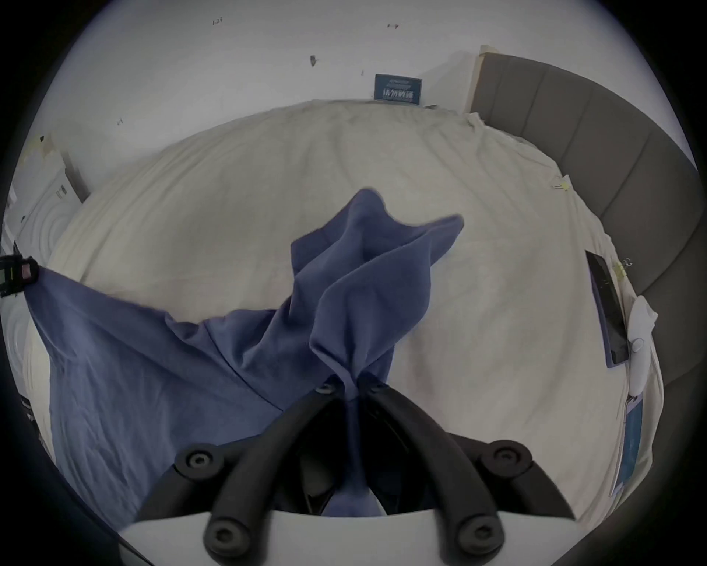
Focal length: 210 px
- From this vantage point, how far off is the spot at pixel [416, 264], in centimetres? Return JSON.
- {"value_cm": 14.1}
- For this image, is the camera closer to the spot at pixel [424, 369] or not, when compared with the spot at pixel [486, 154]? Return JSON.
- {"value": true}
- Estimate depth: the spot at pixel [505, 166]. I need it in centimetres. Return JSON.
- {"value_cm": 26.5}
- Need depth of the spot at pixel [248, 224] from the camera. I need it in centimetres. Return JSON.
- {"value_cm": 18.4}
